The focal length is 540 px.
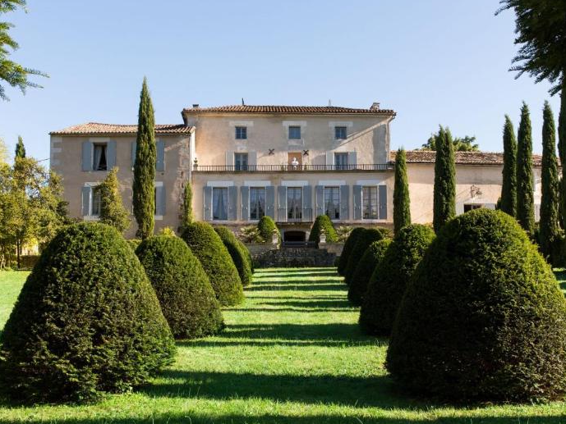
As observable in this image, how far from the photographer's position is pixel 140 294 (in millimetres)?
5397

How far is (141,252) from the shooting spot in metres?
8.48

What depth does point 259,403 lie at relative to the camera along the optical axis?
15.9ft

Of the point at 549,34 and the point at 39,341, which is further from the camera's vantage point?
the point at 39,341

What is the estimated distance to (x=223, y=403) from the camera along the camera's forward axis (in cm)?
485

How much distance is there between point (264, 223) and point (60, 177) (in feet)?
37.8

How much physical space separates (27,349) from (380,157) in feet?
115

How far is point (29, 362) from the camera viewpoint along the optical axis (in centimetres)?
481

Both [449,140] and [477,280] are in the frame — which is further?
[449,140]

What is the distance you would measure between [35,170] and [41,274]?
973 inches

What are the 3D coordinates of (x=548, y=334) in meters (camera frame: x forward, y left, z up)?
(4.71, -2.32, -1.07)

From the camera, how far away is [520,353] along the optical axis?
463 centimetres

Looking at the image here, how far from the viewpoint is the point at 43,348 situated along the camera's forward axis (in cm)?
481

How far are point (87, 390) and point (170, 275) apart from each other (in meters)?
3.21

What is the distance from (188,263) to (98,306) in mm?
3360

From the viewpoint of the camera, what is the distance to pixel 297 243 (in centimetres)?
3386

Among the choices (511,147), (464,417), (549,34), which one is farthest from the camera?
(511,147)

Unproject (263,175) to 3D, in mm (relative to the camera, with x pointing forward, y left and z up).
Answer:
(36342, 1322, 2422)

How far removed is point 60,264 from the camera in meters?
5.07

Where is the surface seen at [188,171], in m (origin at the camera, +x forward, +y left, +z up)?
(35.95, 6.25, 2.66)

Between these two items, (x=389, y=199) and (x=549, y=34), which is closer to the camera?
(x=549, y=34)

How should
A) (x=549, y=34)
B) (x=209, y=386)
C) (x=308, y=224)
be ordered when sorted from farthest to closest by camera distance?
(x=308, y=224) > (x=209, y=386) > (x=549, y=34)

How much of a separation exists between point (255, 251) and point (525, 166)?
47.9ft
